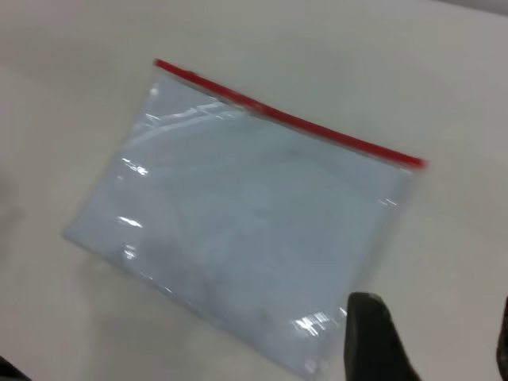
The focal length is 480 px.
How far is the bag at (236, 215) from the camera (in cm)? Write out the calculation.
Real size: about 23.0 cm
Opposite edges: (190, 309), (287, 113)
Apparent size = sqrt((287 - 190)^2 + (309 - 113)^2) = 219 px
Distance = focal length * real size / apparent size = 480 * 23.0 / 219 = 50.4 cm
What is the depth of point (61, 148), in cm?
57.4
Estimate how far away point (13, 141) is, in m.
0.594
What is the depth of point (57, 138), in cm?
58.0
